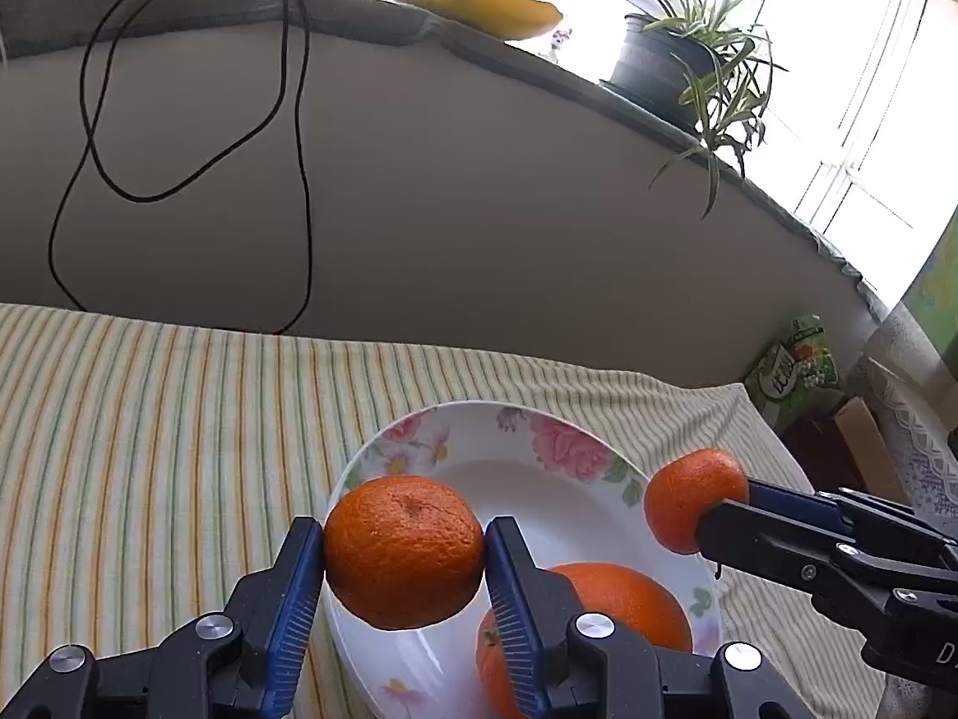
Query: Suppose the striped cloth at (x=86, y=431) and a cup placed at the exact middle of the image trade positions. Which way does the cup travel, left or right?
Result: Left
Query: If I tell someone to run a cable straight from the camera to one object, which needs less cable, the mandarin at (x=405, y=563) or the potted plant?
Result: The mandarin
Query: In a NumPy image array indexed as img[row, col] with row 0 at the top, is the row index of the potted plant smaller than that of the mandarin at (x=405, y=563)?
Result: Yes
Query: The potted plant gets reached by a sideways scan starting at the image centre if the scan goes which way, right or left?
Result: Right
